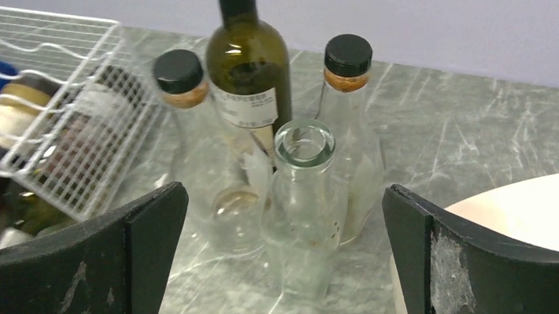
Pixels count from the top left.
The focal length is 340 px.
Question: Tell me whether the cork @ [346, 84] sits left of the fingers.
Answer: Nope.

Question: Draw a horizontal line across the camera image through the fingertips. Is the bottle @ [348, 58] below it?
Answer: Nope.

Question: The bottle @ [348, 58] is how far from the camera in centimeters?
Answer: 19.8 cm.

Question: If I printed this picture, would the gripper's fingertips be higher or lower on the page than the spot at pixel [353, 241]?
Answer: Higher.

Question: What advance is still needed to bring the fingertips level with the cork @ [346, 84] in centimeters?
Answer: 8.4 cm.

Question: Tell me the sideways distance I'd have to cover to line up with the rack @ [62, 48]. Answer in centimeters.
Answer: Left by 28.7 cm.

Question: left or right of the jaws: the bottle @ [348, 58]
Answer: Right.

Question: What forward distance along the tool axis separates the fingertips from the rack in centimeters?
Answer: 28.4 cm.

